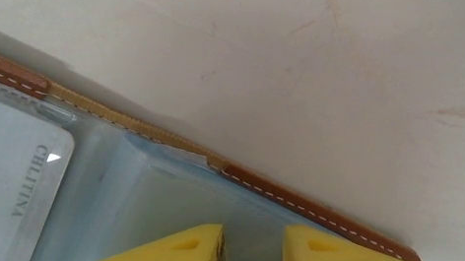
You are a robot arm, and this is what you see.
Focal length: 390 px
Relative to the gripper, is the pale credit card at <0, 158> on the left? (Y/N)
Y
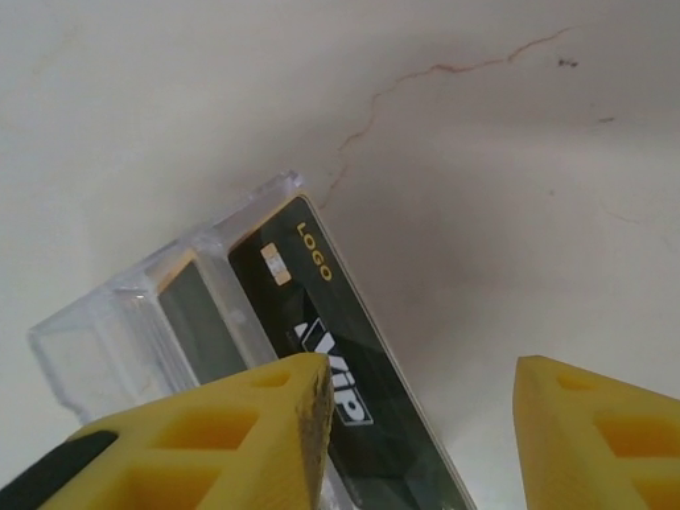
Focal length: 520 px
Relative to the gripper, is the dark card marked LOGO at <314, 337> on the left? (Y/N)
Y
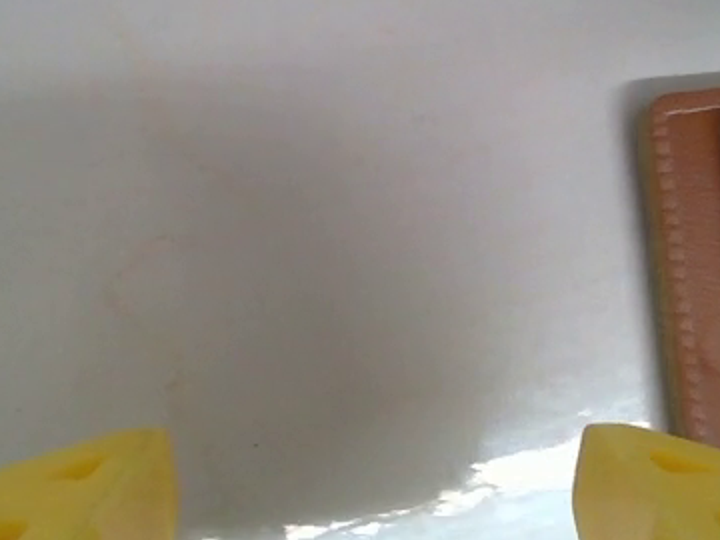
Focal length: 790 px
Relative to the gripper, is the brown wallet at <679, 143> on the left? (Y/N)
N
